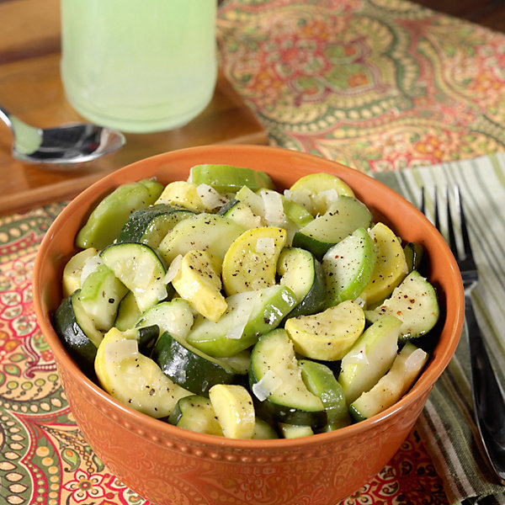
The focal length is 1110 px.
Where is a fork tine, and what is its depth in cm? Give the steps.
Location: (464, 225)
Edge pixels: (457, 186), (469, 257)
Size in the image = √((469 − 457)² + (257 − 186)²) = 72 px
Actual size ≈ 3.4 cm
Distance = focal length × actual size / size in the image = 1110 × 3.4 / 72 = 52.4 cm
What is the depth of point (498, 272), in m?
0.522
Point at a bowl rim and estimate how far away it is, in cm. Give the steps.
Location: (248, 443)
Edge pixels: (33, 292), (457, 336)
Size in the image = √((457 − 33)² + (336 − 292)²) = 426 px
Actual size ≈ 14.6 cm
Distance = focal length × actual size / size in the image = 1110 × 14.6 / 426 = 38.0 cm
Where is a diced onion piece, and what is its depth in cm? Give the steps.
Location: (240, 320)
Edge pixels: (231, 337), (251, 300)
Size in the image = √((251 − 231)² + (337 − 300)²) = 42 px
Actual size ≈ 1.5 cm
Distance = focal length × actual size / size in the image = 1110 × 1.5 / 42 = 39.6 cm
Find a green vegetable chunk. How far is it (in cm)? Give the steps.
Location: (116, 212)
Edge pixels: (77, 247), (153, 180)
Size in the image = √((153 − 77)² + (247 − 180)²) = 101 px
Actual size ≈ 4.0 cm
Distance = focal length × actual size / size in the image = 1110 × 4.0 / 101 = 44.0 cm
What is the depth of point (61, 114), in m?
0.609
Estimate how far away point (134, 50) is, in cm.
55.0
